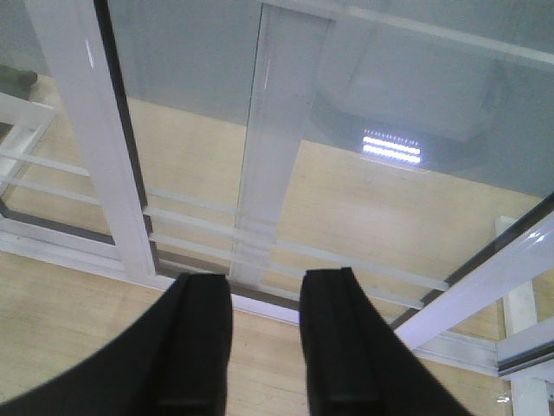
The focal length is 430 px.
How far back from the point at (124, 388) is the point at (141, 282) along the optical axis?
About 981 millimeters.
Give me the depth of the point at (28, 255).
About 1057 millimeters.
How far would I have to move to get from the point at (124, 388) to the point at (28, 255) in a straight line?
About 1141 millimeters.
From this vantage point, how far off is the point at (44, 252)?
About 1056 millimeters.
